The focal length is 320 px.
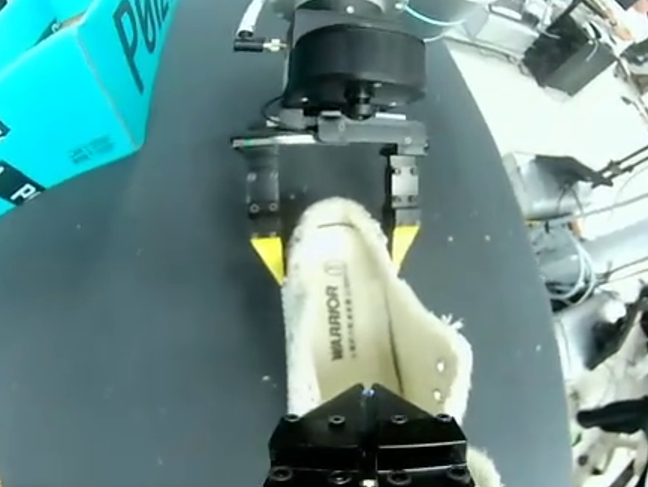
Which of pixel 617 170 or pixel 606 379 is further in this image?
pixel 606 379

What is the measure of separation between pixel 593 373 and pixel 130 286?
1767mm

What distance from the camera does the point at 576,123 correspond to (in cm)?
158.2

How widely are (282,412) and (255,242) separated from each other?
128 millimetres

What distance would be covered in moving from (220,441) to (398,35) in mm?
283

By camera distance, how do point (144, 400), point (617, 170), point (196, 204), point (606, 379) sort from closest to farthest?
point (144, 400), point (196, 204), point (617, 170), point (606, 379)

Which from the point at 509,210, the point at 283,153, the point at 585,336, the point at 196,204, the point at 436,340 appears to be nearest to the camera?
the point at 436,340

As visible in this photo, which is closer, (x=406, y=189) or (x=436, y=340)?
(x=436, y=340)

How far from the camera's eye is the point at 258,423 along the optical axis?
208mm

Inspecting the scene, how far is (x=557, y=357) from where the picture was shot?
10.33 inches

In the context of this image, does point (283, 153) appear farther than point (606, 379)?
No

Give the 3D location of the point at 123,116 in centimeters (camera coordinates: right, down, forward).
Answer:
(-16.9, -10.8, 20.9)

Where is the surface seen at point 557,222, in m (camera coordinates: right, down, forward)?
(0.765, -0.090, 0.843)

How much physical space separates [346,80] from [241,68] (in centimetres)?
23.1

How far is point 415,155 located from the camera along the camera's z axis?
21.4 cm

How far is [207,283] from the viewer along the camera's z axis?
0.765 feet

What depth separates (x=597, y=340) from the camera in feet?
2.375

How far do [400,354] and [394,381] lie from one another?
0.98 inches

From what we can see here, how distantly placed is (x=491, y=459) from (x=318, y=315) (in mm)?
223

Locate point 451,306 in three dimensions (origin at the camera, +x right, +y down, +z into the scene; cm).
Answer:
(11.1, 5.4, 25.8)

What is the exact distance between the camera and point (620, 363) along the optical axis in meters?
1.056

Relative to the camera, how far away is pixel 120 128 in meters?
0.216

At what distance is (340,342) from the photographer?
21.4cm
